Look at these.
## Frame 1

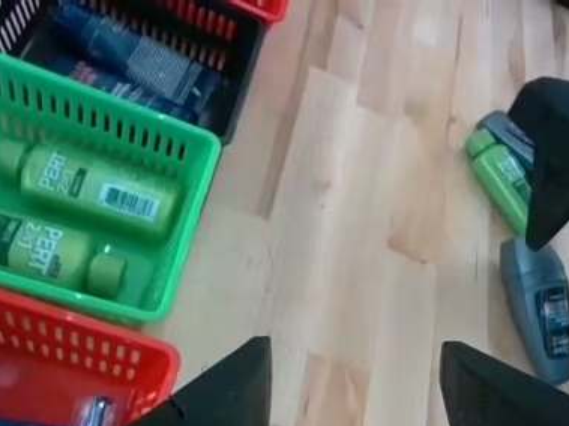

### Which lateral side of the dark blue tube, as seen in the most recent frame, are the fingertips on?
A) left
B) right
B)

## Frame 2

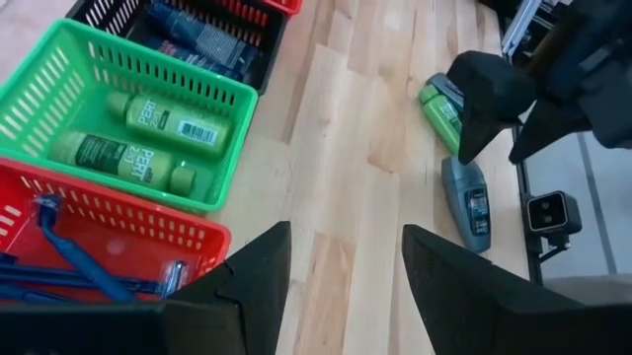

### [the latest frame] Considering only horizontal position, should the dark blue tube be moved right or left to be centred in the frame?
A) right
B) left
A)

